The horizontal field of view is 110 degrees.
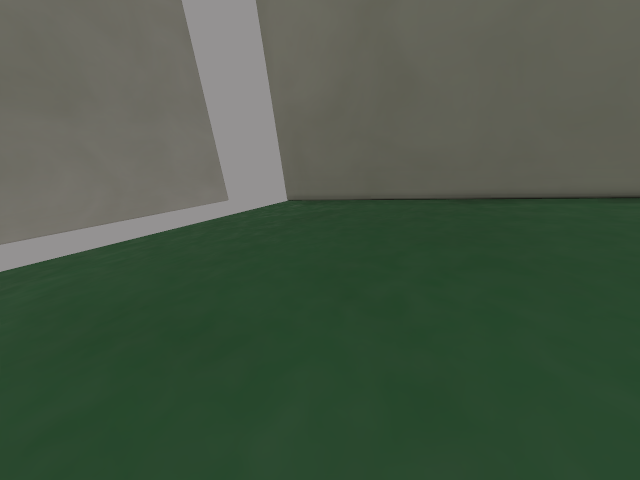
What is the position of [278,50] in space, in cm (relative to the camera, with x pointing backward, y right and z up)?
(-105.6, -19.4, 88.7)

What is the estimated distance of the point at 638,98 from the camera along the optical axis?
512mm

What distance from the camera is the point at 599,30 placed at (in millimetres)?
517

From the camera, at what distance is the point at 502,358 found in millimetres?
180

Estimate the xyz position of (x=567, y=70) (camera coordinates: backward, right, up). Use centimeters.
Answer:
(-56.1, 61.6, 42.2)

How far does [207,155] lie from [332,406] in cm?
184.5

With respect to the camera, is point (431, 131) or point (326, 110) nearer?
point (431, 131)

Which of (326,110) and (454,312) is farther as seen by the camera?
(326,110)

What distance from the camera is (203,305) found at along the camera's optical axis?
311 mm

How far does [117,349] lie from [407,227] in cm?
54.9

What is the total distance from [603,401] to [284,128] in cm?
129.2

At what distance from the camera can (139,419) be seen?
0.17 meters

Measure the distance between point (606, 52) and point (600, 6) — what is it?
0.10m

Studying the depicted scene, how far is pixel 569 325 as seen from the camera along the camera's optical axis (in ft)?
0.67

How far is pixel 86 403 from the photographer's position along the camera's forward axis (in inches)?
7.28

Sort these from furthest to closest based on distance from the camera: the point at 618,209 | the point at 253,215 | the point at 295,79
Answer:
the point at 295,79 > the point at 253,215 > the point at 618,209

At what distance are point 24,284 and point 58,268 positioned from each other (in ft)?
0.29

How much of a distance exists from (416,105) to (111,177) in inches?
61.85

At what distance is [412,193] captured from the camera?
88.0 centimetres

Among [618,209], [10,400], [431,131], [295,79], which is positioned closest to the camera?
[10,400]

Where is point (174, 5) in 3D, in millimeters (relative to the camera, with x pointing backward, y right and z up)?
(-1395, -900, 1450)

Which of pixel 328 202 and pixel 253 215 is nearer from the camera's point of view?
pixel 253 215

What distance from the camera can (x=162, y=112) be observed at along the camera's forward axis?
4.607 feet
